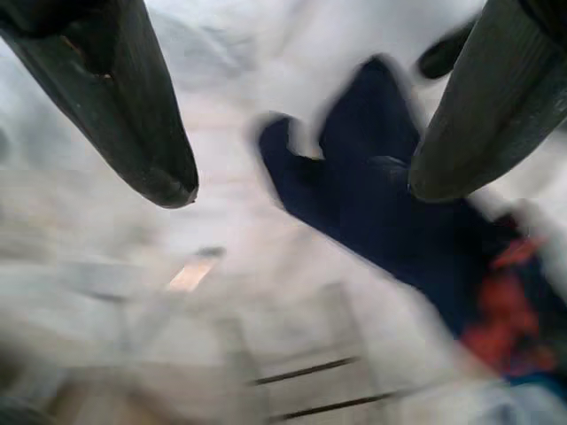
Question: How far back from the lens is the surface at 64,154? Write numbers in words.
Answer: Thirty-four inches

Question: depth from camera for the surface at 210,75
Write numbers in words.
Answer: Thirty inches

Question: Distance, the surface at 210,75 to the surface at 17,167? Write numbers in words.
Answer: Twenty-two inches

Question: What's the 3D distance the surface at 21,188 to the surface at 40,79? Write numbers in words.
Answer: Forty-two inches

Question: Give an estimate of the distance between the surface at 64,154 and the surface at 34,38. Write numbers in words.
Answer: Thirty-eight inches

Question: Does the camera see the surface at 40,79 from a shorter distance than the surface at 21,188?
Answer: Yes

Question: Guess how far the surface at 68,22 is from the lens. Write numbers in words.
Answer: Three inches

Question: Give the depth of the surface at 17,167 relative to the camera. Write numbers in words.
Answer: Thirty-five inches

